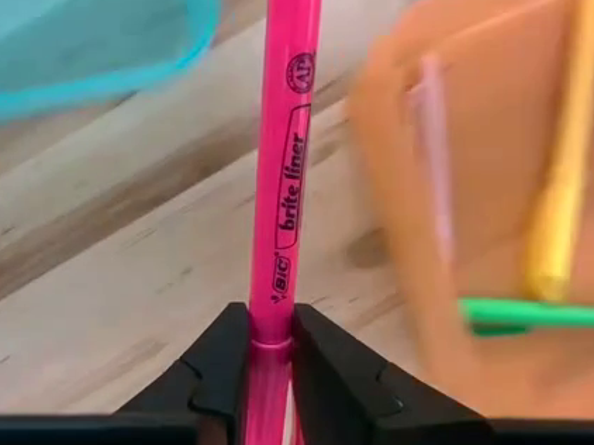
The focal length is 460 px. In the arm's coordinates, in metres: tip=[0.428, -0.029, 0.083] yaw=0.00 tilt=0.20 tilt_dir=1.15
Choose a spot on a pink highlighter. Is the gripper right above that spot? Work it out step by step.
Pink highlighter: pixel (283, 173)
Spot straight below the gripper: (242, 254)
Offset right in the picture ≈ -0.002 m
Offset up in the picture ≈ 0.037 m
Picture right, in the arm's axes = (cos(yaw), sin(yaw)) = (cos(0.00), sin(0.00)) = (1.000, 0.000)
Picture up, in the arm's axes = (-sin(yaw), cos(yaw)) = (0.000, 1.000)
Move = offset right × picture right + offset up × picture up = -0.002 × (1.000, 0.000) + 0.037 × (0.000, 1.000) = (-0.002, 0.037) m
New position = tip + move = (0.428, -0.029) + (-0.002, 0.037) = (0.426, 0.008) m
Length of the move = √((-0.002)² + 0.037²) = 0.037 m
Lined up (within 0.02 m)? 0.037 ≥ 0.02, so no
